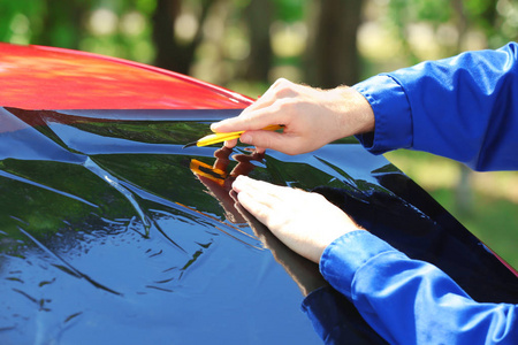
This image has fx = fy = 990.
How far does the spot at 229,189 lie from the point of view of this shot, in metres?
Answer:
1.073 m
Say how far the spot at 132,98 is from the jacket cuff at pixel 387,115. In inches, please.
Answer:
12.8 in
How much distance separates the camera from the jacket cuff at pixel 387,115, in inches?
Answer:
49.3 in
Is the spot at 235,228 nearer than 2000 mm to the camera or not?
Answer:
Yes
